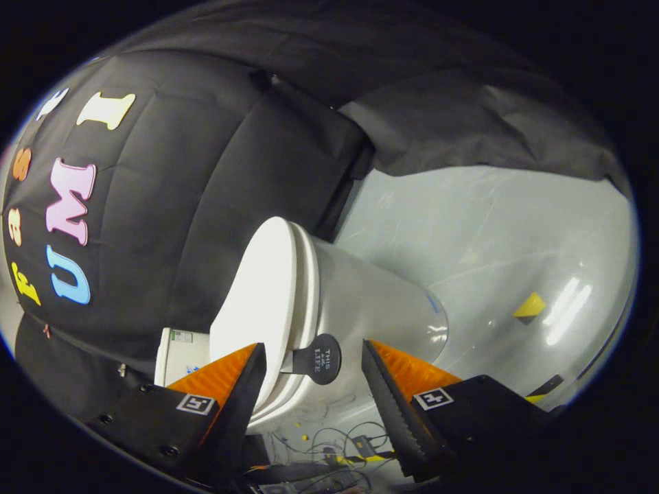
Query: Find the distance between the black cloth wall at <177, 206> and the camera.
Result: 26.8 inches
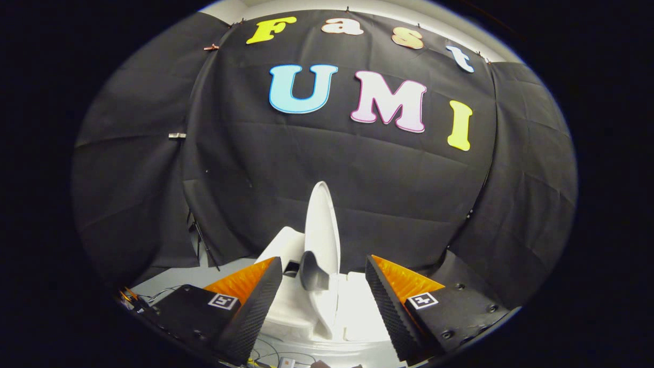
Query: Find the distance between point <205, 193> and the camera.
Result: 36.7 inches
